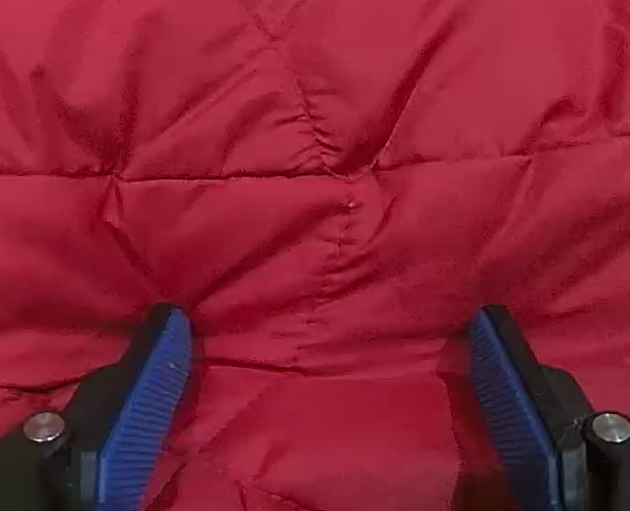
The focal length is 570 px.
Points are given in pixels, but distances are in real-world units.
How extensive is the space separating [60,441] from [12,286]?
0.131 ft

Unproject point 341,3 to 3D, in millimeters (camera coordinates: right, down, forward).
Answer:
(6, -57, 119)

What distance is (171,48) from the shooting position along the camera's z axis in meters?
0.109

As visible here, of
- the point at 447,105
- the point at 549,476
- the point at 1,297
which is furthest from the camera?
the point at 447,105

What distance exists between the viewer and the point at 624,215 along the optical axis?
0.121m

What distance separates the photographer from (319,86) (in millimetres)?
115

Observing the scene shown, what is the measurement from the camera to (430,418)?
0.113m

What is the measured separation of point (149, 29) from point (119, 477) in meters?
0.085

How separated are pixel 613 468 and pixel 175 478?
0.252 feet

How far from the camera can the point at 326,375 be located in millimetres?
122

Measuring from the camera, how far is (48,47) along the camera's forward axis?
0.335ft

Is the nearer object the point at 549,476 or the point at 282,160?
the point at 549,476

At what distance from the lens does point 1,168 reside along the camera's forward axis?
0.336ft

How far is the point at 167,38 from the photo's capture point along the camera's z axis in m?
0.108

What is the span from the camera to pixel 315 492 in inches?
4.02

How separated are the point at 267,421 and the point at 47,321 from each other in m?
0.048

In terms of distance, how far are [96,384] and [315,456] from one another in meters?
0.043

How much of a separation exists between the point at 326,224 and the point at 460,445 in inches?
2.08

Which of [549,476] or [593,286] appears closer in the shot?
[549,476]

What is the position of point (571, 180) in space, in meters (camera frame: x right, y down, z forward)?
(0.058, -0.016, 0.119)

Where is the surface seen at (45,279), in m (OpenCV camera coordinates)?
(-0.053, 0.006, 0.103)

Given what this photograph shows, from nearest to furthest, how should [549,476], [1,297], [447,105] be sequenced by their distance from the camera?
[549,476]
[1,297]
[447,105]

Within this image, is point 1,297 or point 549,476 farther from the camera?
point 1,297
